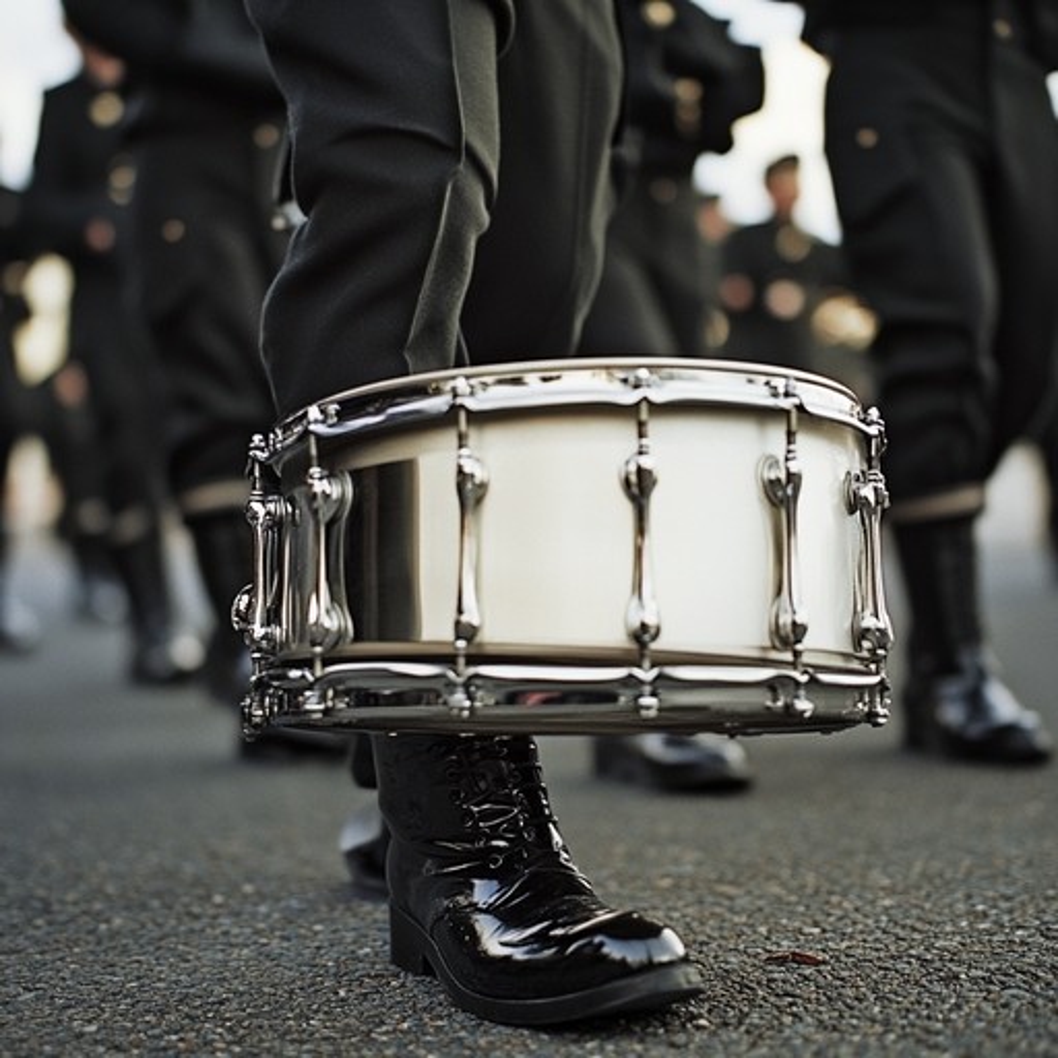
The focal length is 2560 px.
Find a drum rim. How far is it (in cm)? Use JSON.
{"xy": [550, 370], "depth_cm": 148.2}
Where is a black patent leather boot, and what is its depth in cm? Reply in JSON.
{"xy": [509, 893], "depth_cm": 162.7}
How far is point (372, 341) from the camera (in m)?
1.674
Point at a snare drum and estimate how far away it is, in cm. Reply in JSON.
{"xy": [569, 552], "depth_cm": 148.2}
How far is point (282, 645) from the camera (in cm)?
159.5
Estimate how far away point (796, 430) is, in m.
1.513
